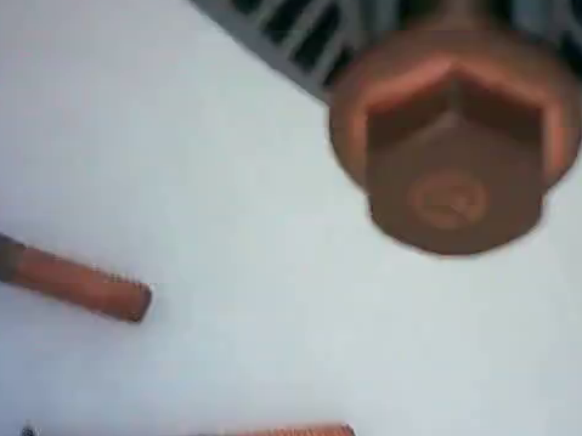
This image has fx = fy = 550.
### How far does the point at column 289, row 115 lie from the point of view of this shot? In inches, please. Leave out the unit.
10.7

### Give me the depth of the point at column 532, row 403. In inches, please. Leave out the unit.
9.4

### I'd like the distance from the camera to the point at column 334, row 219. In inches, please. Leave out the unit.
10.5

